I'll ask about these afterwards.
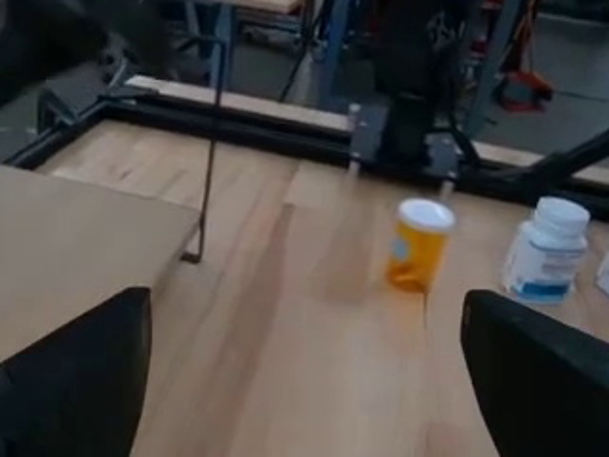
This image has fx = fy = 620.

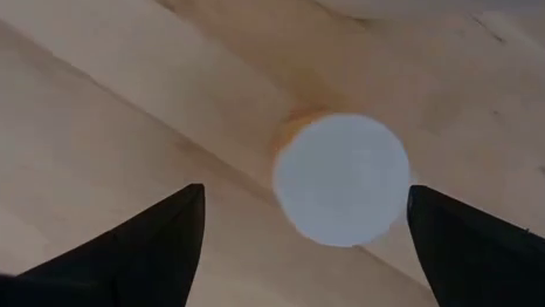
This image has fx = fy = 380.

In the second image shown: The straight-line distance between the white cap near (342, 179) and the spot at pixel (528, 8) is 15.6 cm.
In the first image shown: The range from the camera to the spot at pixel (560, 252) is 51.0 cm.
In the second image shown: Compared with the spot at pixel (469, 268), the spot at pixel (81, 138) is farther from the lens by 10.7 cm.
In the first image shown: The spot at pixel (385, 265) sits 55.0 cm from the camera.
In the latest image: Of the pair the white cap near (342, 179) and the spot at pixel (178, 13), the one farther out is the spot at pixel (178, 13).
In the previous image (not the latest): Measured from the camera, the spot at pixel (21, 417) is 6.0 cm away.
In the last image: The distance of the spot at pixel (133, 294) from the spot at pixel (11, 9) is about 17.3 cm.
